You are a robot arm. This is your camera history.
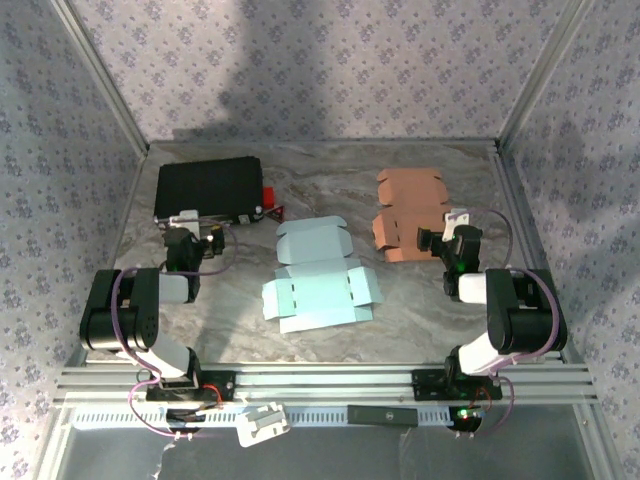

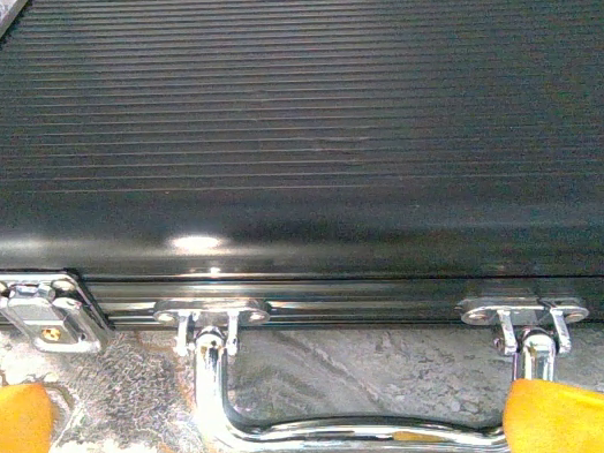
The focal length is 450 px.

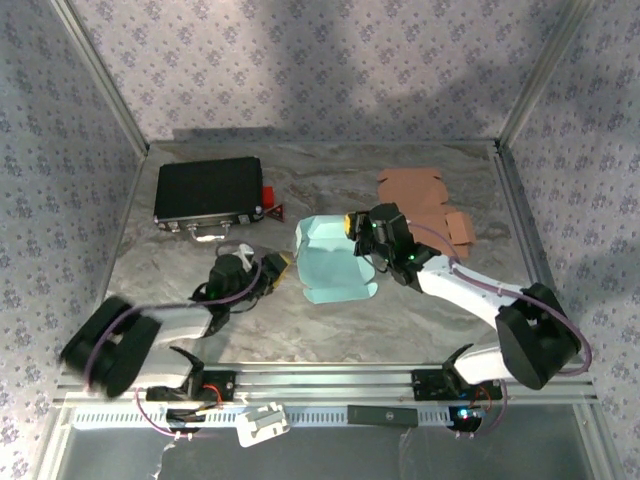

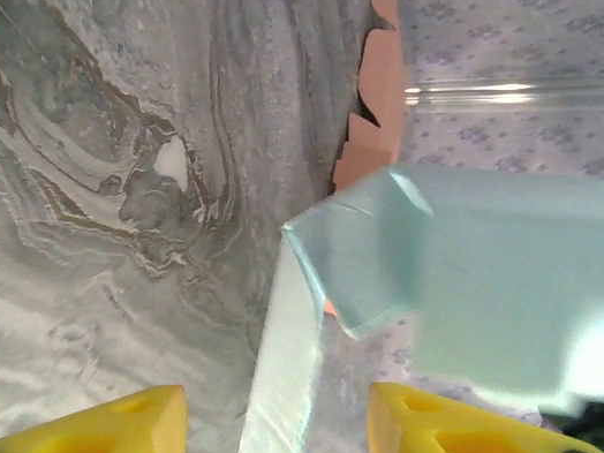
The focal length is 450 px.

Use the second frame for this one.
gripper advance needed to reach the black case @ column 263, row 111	7.6 centimeters
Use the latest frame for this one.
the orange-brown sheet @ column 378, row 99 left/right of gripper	right
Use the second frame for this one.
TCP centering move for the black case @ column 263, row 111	0.4 centimeters to the left, 4.7 centimeters up
